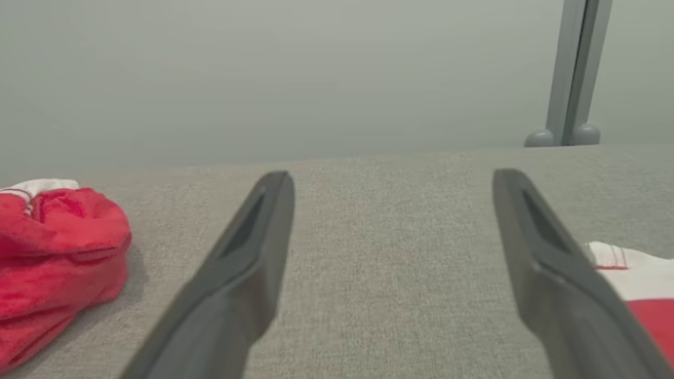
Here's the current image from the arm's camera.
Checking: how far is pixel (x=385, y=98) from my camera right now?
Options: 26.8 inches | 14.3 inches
26.8 inches

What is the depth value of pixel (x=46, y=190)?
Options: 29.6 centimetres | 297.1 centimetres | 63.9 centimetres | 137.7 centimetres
29.6 centimetres

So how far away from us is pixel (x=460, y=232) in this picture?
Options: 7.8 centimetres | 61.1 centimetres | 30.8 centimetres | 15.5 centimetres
30.8 centimetres

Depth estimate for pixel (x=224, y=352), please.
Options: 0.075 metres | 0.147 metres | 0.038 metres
0.075 metres

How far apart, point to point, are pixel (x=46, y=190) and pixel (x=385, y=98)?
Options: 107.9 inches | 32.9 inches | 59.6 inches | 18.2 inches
18.2 inches

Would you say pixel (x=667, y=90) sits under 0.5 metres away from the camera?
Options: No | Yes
No

